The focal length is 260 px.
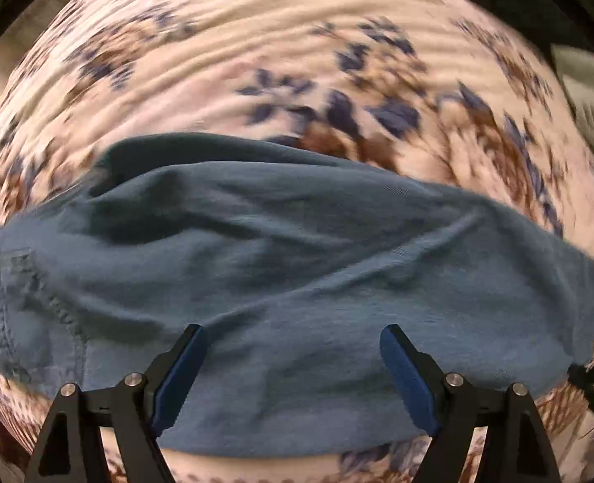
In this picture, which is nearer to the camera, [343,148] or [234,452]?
[234,452]

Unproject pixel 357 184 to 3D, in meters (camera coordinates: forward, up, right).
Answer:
(0.150, 0.035, 0.037)

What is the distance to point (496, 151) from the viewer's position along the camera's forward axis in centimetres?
17.5

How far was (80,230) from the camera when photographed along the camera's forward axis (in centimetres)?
14.6

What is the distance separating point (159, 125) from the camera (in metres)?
0.167

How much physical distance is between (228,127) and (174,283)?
0.379 feet

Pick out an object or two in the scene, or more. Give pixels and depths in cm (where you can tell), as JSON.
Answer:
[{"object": "blue pants", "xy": [290, 274], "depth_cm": 14.9}, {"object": "floral bedspread", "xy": [273, 36]}]

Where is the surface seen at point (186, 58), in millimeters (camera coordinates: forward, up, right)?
(178, 174, -102)

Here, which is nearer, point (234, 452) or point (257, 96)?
point (234, 452)

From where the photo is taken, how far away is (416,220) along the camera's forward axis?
0.502ft

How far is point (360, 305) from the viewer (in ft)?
0.471

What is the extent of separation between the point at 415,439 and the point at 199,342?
15.9 cm

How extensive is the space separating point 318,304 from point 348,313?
1.9cm

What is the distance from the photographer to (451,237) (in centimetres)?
15.3

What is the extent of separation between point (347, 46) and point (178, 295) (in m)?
0.251

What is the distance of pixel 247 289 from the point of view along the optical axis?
145mm

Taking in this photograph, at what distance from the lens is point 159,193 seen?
0.485ft
